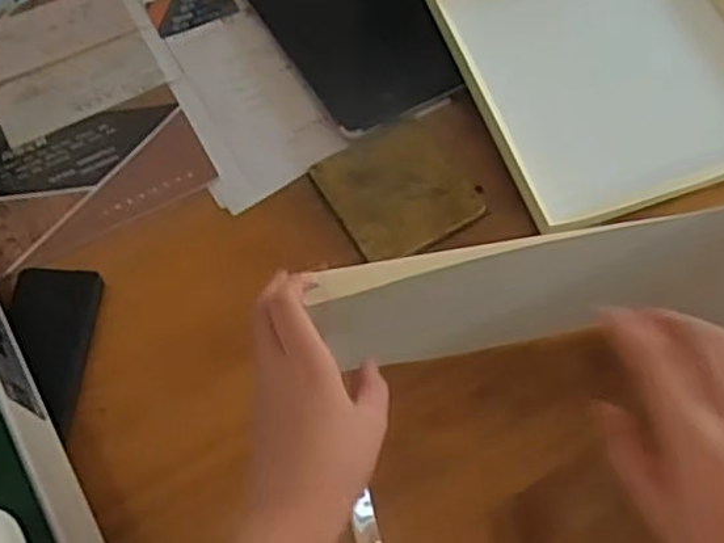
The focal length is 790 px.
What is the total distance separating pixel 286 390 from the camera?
406 mm

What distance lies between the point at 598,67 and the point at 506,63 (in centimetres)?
9.4

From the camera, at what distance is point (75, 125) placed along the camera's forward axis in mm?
750

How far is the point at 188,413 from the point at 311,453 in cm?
30.4

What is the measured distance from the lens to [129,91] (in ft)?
2.520

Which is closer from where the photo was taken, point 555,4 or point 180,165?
point 180,165

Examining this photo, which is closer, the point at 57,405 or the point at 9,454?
the point at 9,454

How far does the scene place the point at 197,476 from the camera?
666 millimetres

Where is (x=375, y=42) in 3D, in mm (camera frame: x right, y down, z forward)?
(14, -227, 787)

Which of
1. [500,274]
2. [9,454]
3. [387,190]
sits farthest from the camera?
[387,190]

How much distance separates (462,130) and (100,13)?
1.259 ft

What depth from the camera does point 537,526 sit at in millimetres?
589

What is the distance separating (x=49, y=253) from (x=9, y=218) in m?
0.058

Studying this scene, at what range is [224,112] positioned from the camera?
0.754 meters

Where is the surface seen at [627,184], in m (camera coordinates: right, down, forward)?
(0.249, -0.082, 0.735)

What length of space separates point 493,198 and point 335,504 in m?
0.397

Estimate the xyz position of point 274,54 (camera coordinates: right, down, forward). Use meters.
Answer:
(-0.085, -0.213, 0.783)

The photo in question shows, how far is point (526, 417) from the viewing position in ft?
2.069

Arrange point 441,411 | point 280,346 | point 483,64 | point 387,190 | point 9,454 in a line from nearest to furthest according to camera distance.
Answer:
point 280,346
point 9,454
point 441,411
point 387,190
point 483,64

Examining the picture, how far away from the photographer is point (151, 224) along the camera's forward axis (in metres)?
0.706

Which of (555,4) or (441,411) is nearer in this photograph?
(441,411)

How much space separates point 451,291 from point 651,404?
0.245m

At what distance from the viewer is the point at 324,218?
2.324ft
